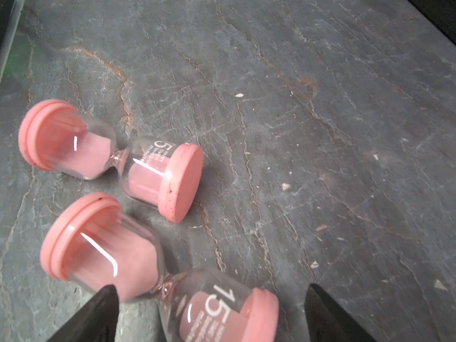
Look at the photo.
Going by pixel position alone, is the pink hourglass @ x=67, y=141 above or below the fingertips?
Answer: above
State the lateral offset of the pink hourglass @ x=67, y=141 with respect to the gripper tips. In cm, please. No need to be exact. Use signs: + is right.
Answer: -9
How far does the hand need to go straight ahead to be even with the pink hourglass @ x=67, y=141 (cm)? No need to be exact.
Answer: 7
